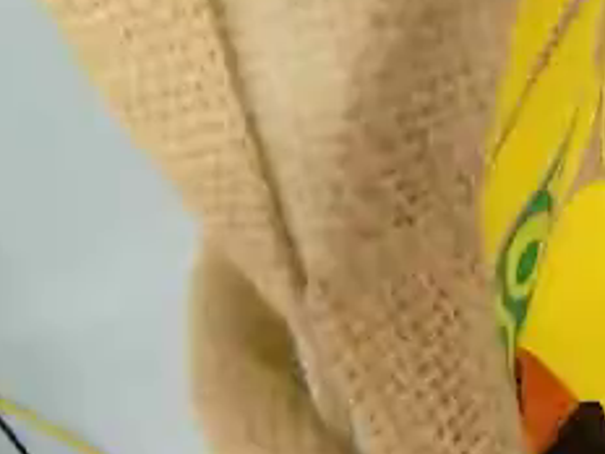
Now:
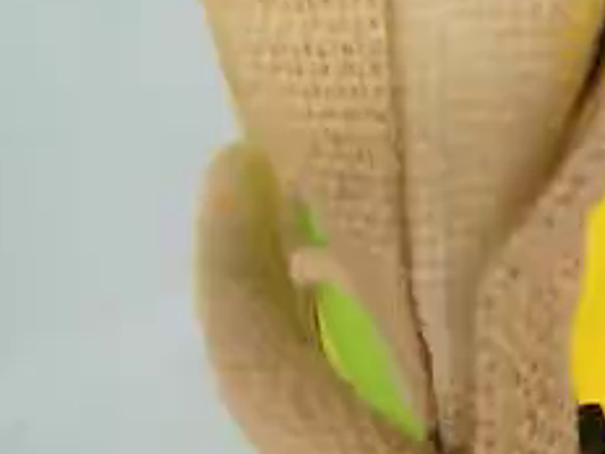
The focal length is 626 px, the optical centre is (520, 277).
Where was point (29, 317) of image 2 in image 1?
[98, 215]
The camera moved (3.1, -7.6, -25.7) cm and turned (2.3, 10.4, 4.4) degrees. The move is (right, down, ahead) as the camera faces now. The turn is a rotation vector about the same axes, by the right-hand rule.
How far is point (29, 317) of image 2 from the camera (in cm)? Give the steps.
Match in image 1: (98, 215)
Lens distortion: small
Without the rotation = (98, 215) rotated by (-2.3, -10.4, -4.4) degrees = (-95, 275)
Shift in x = -95 - 29 = -124 px
Pixels from centre = -95 - 520 = -615 px
Depth = (focal length * move right - pixels from centre * move ahead) / shift = (626 * 3.1 - (-615) * (-25.7)) / (-124) = (1940.6 - 15805.5) / (-124) = -13864.9 / (-124) = 111.8 cm
